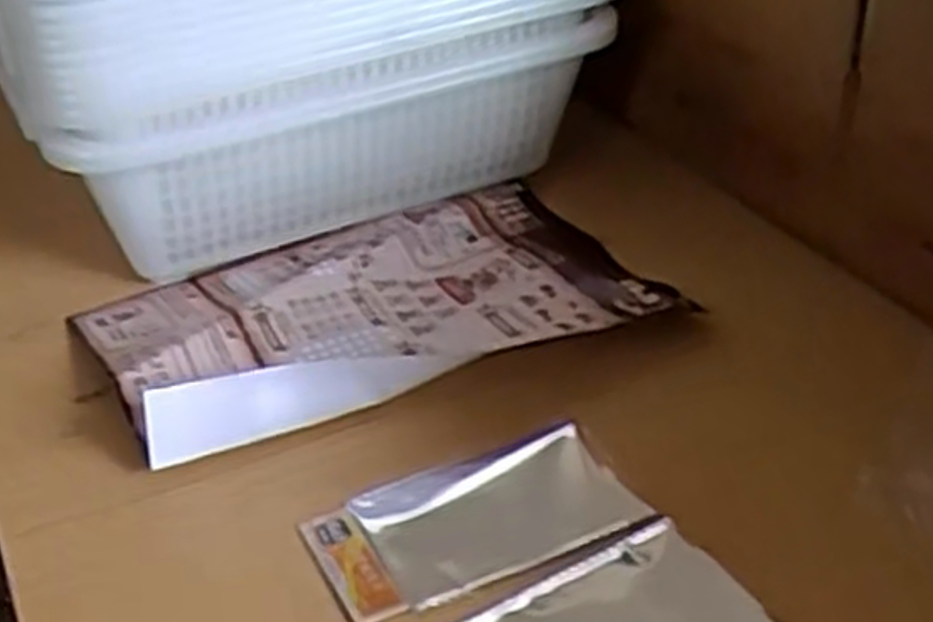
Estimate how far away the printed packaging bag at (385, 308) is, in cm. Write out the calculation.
Endpoints: (73, 325), (700, 308)
Physical size ≈ 34.3 cm
Apparent size = √((700 - 73)² + (325 - 308)²) = 627 px
Focal length ≈ 1160 px
Depth = focal length × physical size / apparent size = 1160 × 34.3 / 627 = 63.5 cm
